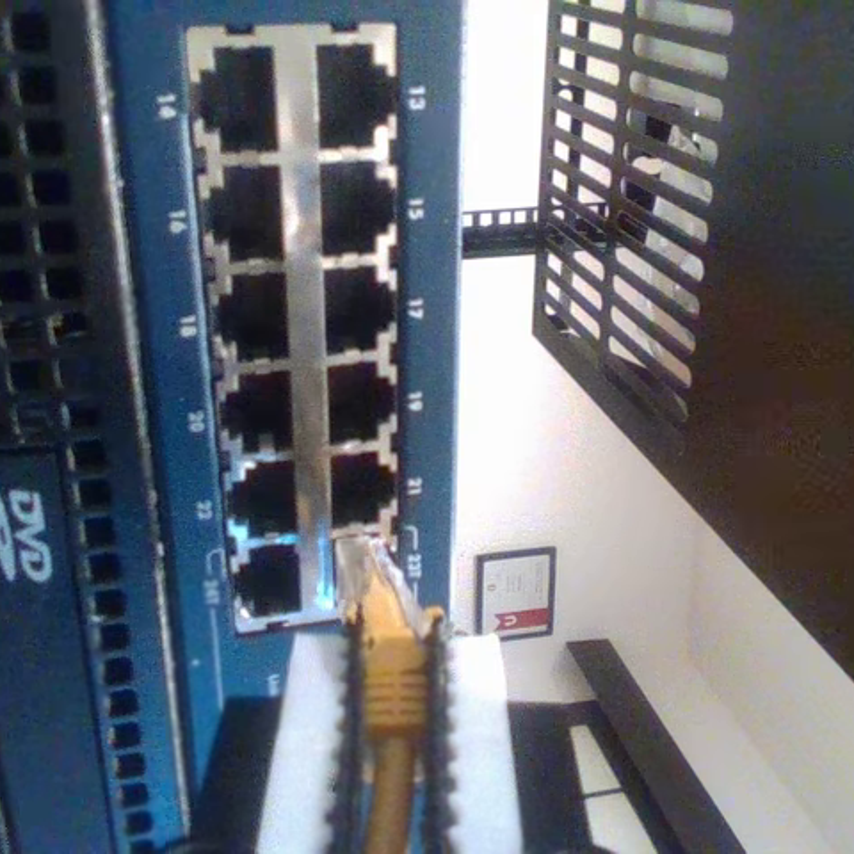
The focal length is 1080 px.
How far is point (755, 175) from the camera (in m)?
0.36
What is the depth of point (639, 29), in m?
0.45
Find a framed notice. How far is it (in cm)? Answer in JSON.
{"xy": [515, 591], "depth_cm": 395.5}
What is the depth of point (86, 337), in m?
0.13
